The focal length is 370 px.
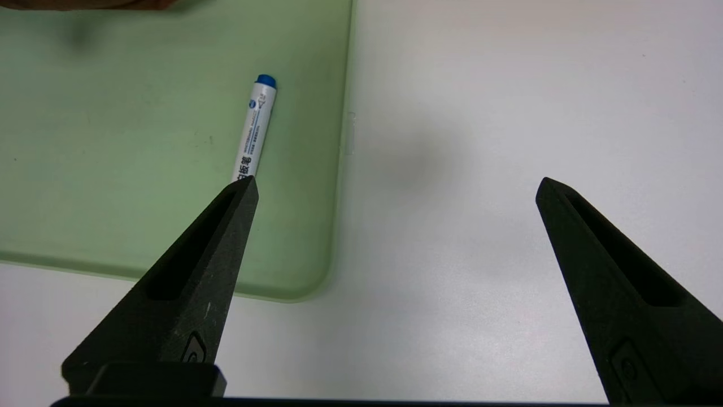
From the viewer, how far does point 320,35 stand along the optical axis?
0.889 feet

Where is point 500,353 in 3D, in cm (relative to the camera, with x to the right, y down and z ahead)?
(9.3, 10.1, 25.0)

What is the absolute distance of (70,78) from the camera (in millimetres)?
303

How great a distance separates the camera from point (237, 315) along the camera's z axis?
28.1 centimetres

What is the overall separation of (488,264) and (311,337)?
0.14m

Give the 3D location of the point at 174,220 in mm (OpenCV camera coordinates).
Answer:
(-150, 12, 288)

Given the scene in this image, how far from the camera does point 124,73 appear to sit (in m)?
0.30

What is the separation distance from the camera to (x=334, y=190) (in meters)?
0.27

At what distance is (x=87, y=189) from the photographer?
0.984 ft

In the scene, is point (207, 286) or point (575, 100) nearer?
point (207, 286)

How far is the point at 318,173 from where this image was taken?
0.27 m

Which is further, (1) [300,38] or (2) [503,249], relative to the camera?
(1) [300,38]

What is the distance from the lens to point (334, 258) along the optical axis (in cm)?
26.8

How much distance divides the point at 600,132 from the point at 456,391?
201 millimetres

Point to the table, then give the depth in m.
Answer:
(452,316), 0.256 m

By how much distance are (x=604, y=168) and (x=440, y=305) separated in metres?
0.14

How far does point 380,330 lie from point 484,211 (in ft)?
0.37

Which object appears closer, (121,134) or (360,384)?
(360,384)
